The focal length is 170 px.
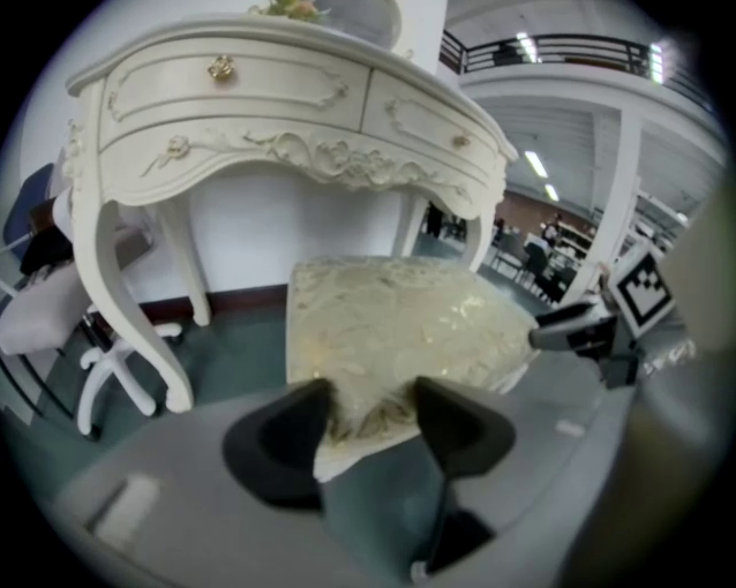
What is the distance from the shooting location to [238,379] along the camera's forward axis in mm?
431

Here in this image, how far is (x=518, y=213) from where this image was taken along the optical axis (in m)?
4.922

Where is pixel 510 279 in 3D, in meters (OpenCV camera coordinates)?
(1.802, -0.185, 1.835)

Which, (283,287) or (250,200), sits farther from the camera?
(283,287)

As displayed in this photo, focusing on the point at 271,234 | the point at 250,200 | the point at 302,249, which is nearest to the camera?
the point at 250,200

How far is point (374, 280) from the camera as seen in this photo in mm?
152

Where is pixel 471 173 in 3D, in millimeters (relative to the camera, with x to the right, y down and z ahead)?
(229, -270, 308)

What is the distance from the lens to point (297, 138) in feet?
0.580

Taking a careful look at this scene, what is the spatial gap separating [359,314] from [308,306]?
39 mm

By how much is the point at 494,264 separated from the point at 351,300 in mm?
3087

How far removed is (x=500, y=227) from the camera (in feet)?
17.176

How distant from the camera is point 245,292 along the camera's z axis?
0.655 metres

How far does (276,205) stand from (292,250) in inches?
7.43

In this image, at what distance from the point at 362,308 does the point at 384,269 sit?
0.058 m

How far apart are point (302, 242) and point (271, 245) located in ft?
0.406

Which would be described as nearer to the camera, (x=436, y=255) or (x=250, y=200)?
(x=250, y=200)

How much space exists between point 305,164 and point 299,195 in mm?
436

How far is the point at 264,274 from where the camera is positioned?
668 millimetres

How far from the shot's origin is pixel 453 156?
0.276 meters

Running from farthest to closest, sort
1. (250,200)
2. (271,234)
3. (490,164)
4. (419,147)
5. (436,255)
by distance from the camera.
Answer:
(436,255)
(271,234)
(250,200)
(490,164)
(419,147)

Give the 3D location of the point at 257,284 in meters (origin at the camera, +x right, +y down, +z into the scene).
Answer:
(-0.470, -0.042, 0.673)

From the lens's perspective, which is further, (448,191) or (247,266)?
(247,266)

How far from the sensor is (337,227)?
702 millimetres
